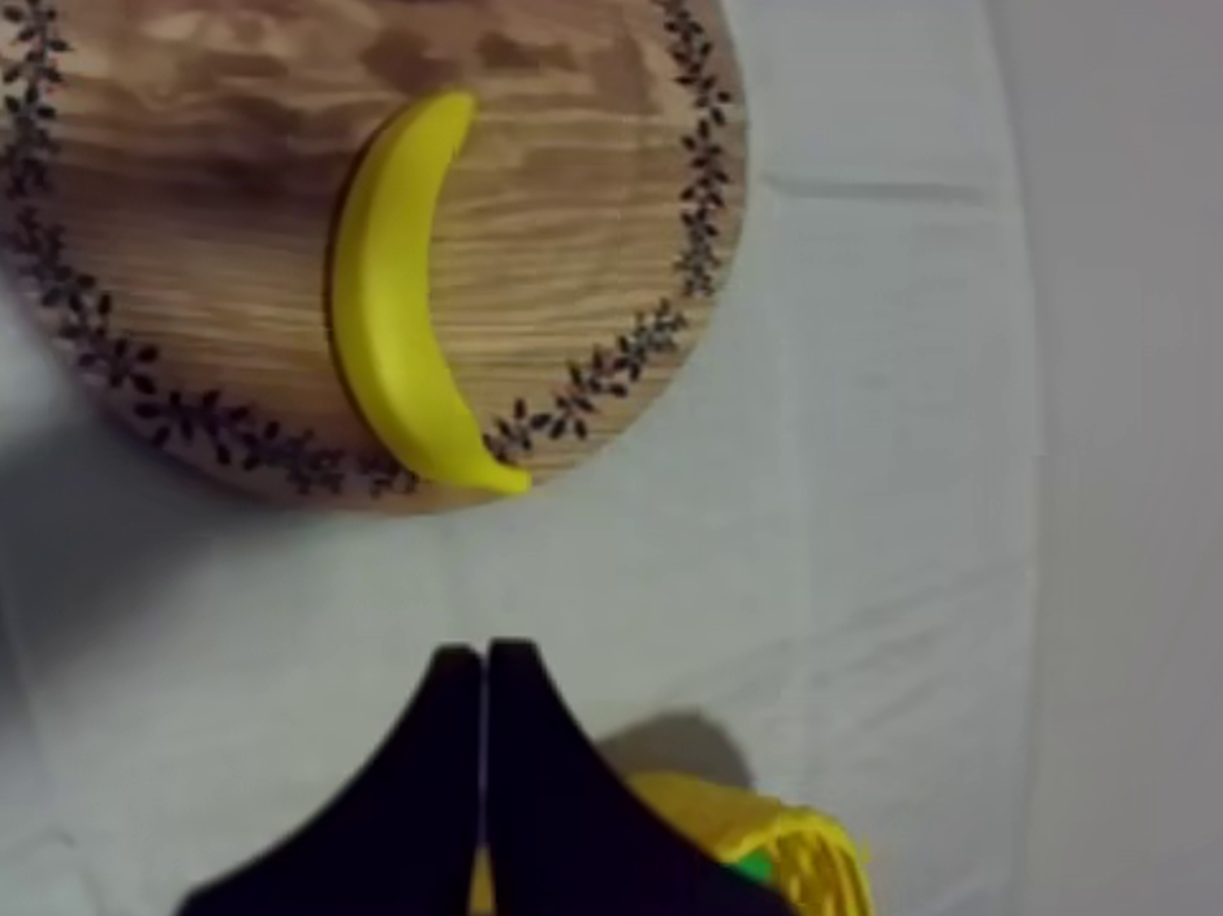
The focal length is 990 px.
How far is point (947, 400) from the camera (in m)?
0.478
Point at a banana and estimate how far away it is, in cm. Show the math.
Location: (390, 298)
Endpoints: (387, 119), (441, 484)
Apparent size = sqrt((441 - 387)^2 + (484 - 119)^2) = 369 px
Actual size ≈ 12.6 cm
Depth = focal length * actual size / apparent size = 990 * 12.6 / 369 = 33.8 cm
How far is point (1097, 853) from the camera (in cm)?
51.6
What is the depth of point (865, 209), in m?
0.443
